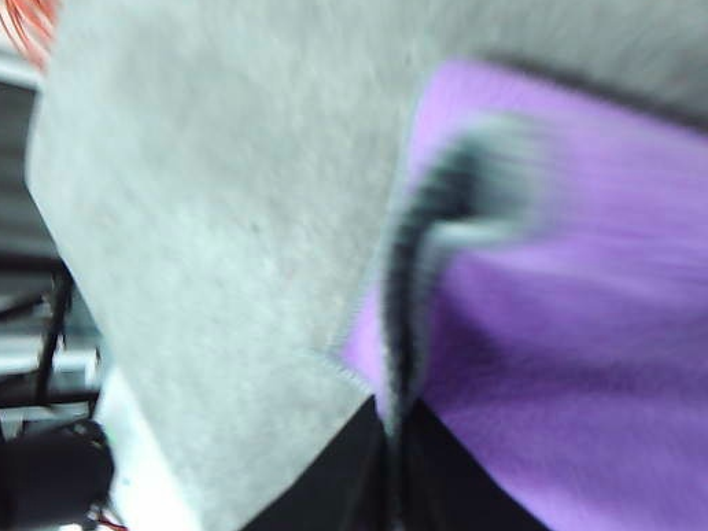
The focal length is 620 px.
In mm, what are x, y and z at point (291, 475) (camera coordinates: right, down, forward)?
(-27, 92, 273)

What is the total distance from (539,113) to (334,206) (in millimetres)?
118

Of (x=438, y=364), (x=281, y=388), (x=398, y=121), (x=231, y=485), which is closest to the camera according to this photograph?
(x=438, y=364)

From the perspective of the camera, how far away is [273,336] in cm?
29.4

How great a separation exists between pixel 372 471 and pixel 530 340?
8.4 centimetres

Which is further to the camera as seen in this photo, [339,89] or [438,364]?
[339,89]

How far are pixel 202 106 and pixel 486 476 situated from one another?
0.332 metres

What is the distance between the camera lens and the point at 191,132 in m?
0.385

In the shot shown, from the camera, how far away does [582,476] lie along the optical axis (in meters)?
0.153

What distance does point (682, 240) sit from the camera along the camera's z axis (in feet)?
0.466

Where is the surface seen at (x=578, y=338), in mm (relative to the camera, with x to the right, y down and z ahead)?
(58, 19, 157)

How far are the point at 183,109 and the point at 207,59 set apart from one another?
38mm

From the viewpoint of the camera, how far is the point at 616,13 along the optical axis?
17.3 cm

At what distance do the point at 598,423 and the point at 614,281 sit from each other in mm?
36

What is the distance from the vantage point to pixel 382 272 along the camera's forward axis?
24.0 cm

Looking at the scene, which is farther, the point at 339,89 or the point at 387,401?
the point at 339,89

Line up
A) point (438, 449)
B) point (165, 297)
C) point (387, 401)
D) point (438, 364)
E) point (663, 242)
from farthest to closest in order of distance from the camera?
point (165, 297) > point (438, 364) > point (663, 242) > point (387, 401) > point (438, 449)

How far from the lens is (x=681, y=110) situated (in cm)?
15.6

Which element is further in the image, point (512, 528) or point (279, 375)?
point (279, 375)

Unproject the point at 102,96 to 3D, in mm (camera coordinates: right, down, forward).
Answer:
(-204, -138, 523)

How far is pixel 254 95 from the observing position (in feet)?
1.082

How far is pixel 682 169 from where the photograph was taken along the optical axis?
5.65 inches

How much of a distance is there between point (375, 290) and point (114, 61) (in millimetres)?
375
